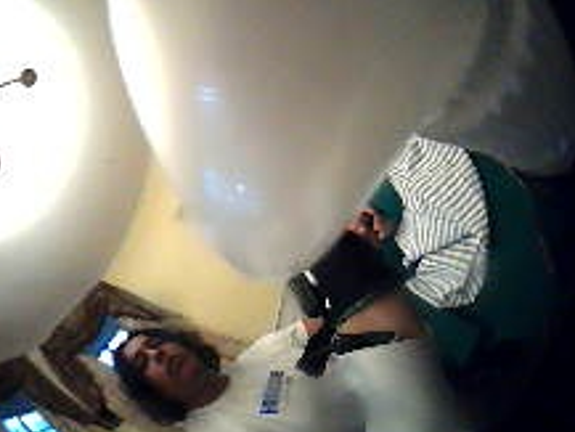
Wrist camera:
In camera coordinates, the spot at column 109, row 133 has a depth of 2.32 meters.
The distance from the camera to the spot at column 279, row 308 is 2.75 meters.
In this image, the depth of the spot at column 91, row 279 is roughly 2.30 meters.
